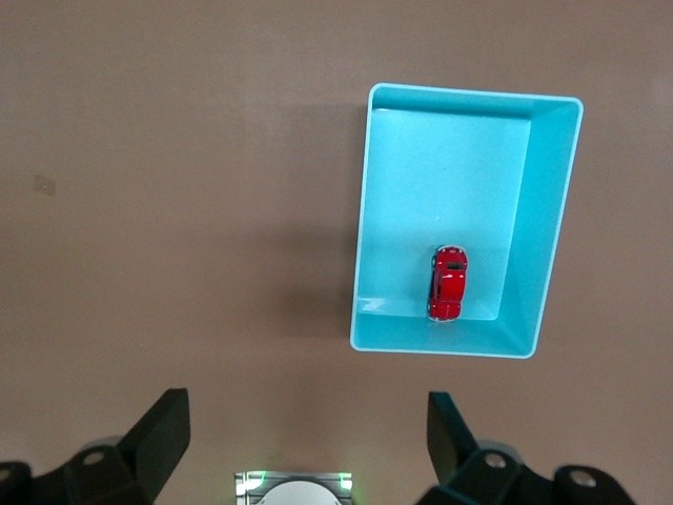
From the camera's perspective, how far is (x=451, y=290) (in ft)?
1.843

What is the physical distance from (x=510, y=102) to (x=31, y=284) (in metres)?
0.712

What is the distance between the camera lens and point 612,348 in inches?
25.02

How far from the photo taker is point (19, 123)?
546 millimetres

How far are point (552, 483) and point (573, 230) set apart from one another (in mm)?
575

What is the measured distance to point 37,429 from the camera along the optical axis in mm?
657

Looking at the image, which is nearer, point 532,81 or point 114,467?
point 114,467

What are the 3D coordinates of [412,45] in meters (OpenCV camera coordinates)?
(0.097, -0.274, 0.531)

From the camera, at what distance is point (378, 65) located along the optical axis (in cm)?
53.6

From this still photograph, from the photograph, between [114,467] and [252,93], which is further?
[252,93]

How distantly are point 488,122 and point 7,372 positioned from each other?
0.813m

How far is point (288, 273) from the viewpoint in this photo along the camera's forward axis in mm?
600

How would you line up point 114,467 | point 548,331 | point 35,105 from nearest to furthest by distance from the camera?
point 114,467, point 35,105, point 548,331

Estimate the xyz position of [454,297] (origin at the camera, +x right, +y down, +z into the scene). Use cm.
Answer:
(16.1, 6.0, 56.6)

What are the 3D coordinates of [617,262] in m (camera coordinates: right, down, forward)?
(0.416, 0.012, 0.602)

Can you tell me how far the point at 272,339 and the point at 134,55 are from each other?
17.16 inches

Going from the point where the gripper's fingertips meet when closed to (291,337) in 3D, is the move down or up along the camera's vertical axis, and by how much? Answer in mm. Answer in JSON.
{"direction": "down", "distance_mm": 67}

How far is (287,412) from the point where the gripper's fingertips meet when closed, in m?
0.534

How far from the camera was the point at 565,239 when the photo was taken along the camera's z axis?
0.592 m

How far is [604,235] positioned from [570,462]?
1.291ft

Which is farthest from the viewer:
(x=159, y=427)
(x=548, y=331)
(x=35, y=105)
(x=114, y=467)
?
(x=548, y=331)

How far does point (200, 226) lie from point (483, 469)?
543mm

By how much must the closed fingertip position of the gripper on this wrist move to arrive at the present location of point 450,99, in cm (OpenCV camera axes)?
(14.6, -24.7, 32.8)

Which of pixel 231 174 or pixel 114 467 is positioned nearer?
pixel 114 467

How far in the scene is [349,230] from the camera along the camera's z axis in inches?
23.09

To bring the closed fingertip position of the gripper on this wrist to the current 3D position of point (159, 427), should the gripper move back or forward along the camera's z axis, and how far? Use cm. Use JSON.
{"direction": "back", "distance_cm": 3.9}

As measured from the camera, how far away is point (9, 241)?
0.583 m
